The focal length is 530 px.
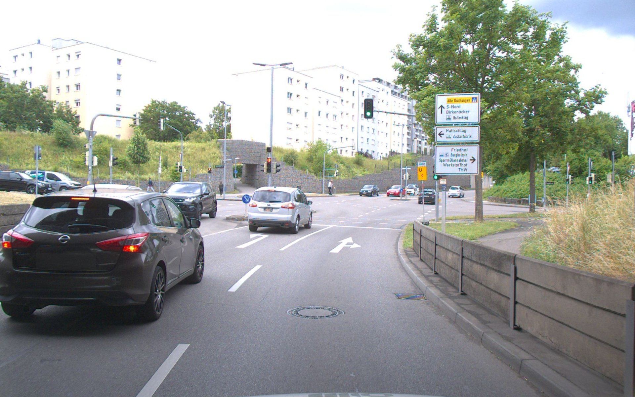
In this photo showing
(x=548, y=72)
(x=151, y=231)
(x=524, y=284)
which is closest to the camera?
(x=524, y=284)

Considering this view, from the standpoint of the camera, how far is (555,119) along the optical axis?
102ft

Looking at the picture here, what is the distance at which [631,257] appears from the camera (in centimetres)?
879

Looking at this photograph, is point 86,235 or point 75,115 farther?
point 75,115

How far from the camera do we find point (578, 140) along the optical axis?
32.9 m

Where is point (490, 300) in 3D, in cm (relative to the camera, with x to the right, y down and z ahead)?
(217, 129, 688)

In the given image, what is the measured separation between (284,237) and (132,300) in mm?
12566

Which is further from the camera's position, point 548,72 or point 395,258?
point 548,72

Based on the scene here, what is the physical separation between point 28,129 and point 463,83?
60.3 metres

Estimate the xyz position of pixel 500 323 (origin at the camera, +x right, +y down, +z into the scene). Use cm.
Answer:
(206, 142, 621)

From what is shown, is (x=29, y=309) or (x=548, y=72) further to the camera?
(x=548, y=72)

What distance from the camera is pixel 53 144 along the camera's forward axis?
208 ft

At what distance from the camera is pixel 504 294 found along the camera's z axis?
6.46 meters

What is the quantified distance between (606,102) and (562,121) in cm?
471

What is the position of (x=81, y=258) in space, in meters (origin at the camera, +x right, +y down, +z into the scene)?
(-2.55, 0.63, 5.65)

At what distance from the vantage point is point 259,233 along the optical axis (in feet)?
63.3

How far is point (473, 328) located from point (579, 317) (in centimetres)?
186

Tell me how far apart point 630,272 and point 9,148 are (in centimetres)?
6649

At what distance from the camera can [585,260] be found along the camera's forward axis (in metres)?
9.10

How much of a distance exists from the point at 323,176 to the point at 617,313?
2767 inches

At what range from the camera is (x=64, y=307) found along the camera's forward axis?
5.59 meters

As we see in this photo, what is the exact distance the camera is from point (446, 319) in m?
7.03

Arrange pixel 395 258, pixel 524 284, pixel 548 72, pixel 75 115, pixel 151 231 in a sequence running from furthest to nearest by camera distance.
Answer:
pixel 75 115 > pixel 548 72 > pixel 395 258 > pixel 151 231 > pixel 524 284
